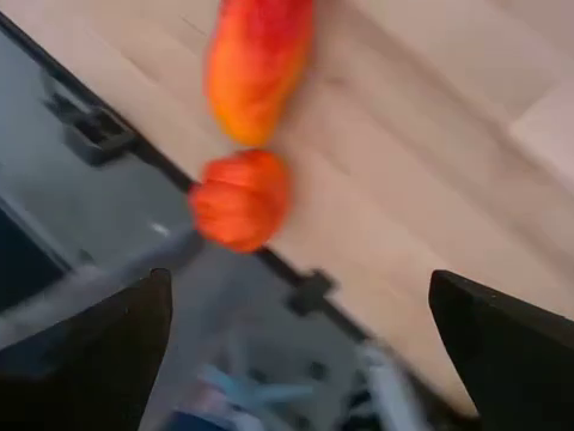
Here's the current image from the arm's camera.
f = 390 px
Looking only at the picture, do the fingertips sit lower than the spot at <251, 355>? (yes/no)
no

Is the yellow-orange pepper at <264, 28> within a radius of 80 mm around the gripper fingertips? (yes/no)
no

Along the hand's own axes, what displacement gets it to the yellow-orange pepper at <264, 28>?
left 14 mm, up 80 mm, forward 154 mm

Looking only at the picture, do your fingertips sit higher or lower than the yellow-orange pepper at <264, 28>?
lower

